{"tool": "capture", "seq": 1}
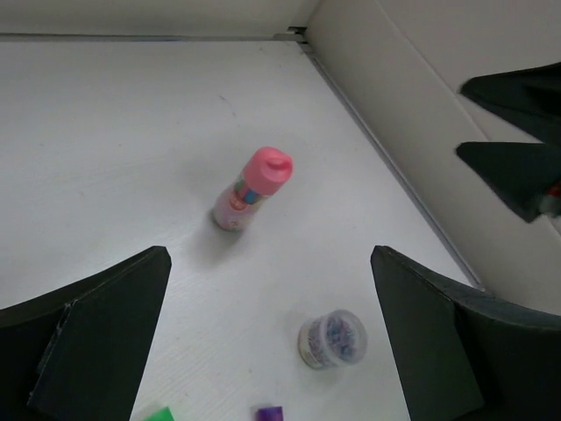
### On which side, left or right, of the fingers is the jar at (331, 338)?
right

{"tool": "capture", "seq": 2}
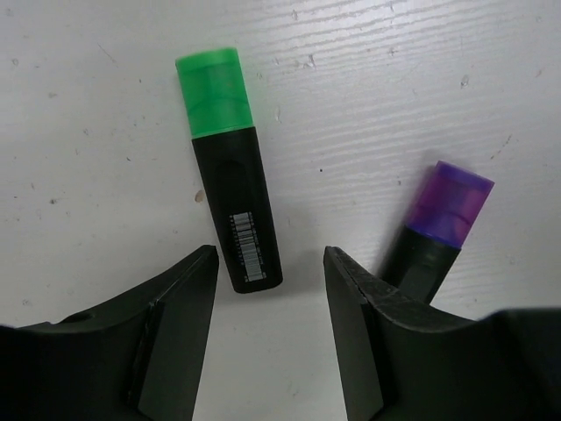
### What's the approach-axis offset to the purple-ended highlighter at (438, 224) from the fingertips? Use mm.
roughly 8 mm

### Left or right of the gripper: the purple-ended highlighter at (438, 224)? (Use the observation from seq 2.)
right

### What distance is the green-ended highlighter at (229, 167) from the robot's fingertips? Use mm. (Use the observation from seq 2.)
roughly 40 mm

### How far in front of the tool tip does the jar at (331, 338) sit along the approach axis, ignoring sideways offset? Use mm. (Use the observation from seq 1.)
roughly 44 mm

